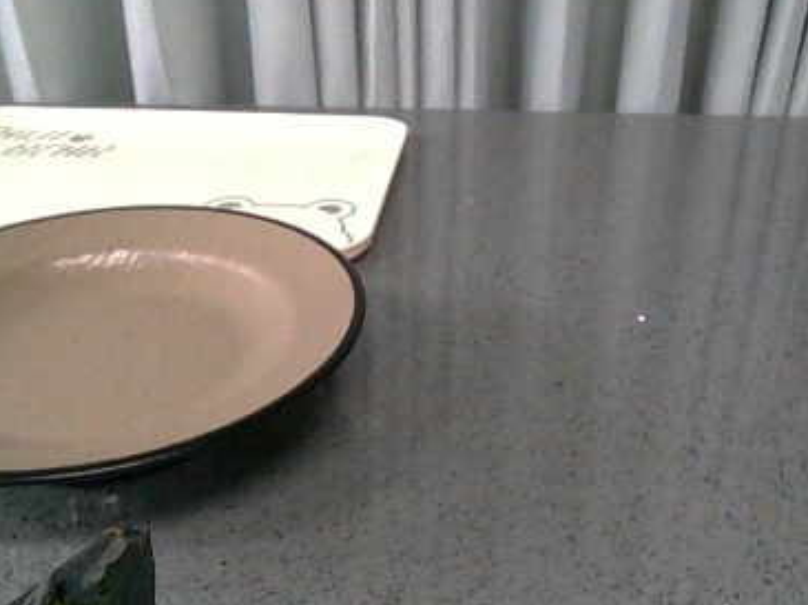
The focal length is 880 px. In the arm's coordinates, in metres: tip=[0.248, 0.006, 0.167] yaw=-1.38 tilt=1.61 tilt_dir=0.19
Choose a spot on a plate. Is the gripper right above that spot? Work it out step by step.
Plate: at (67, 344)
Where the gripper would land: below the image
Gap right in the image ≈ -0.171 m
Gap up in the image ≈ 0.271 m
Image right, in the arm's axes = (cos(yaw), sin(yaw)) = (cos(-1.38), sin(-1.38)) = (0.190, -0.982)
Image up, in the arm's axes = (-sin(yaw), cos(yaw)) = (0.982, 0.190)
Move = gap right × image right + gap up × image up = -0.171 × (0.190, -0.982) + 0.271 × (0.982, 0.190) = (0.234, 0.219) m
Target = tip + move = (0.248, 0.006) + (0.234, 0.219) = (0.482, 0.225) m
Distance to move = √(0.234² + 0.219²) = 0.320 m
Lined up (within 0.02 m)? 0.320 ≥ 0.02, so no
